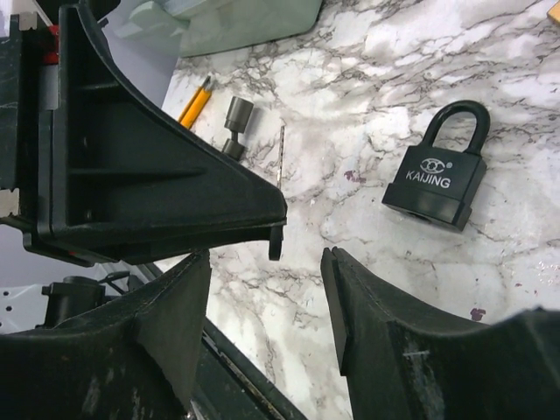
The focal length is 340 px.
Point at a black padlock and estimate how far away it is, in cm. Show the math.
Position in the image: (436, 183)
Opposite edges: (410, 146), (484, 173)
Span in the image = sqrt((484 - 410)^2 + (173 - 146)^2) = 79 px
Physical span ≈ 5.1 cm
Depth = focal length * physical span / span in the image = 340 * 5.1 / 79 = 21.9 cm
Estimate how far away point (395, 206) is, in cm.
24.2
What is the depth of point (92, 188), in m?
0.129
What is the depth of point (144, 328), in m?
0.079
